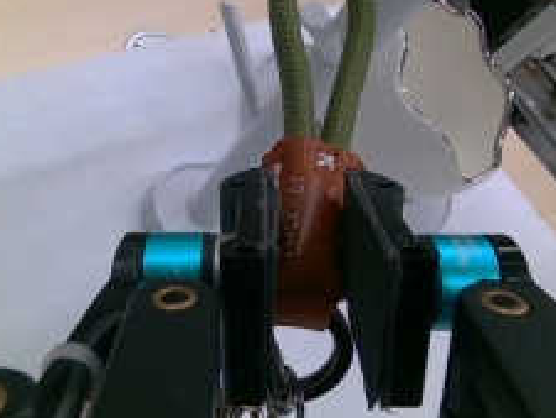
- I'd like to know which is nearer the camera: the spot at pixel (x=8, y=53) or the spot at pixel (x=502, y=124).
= spot at pixel (x=8, y=53)
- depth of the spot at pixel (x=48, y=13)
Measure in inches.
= 12.9
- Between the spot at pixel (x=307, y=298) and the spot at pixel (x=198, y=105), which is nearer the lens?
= spot at pixel (x=307, y=298)
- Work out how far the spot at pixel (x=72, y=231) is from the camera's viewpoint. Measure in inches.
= 9.8
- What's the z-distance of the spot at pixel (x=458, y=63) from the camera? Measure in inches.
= 14.6
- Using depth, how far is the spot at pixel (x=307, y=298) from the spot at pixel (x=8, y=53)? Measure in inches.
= 10.8
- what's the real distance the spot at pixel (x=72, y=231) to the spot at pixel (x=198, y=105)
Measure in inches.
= 4.7
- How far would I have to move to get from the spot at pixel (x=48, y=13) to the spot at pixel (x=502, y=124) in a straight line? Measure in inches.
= 11.9
